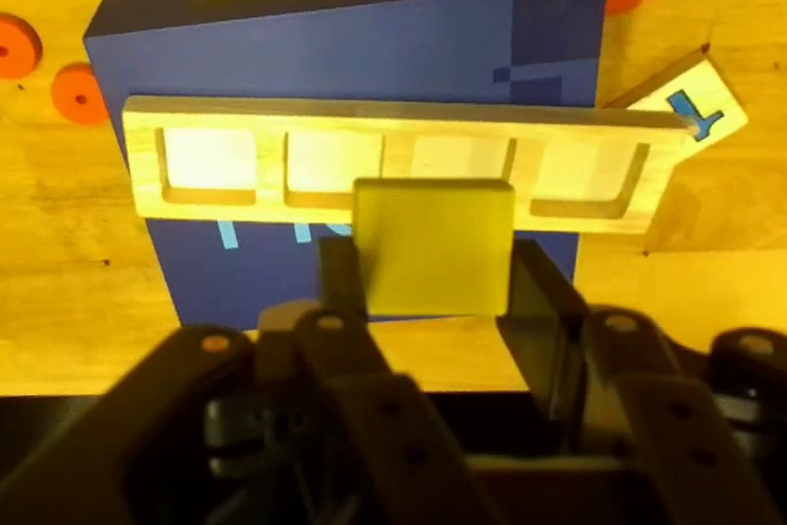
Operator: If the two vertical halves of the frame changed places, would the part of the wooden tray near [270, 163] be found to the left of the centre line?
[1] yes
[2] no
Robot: 2
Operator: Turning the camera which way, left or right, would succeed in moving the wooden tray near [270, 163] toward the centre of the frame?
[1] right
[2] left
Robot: 2
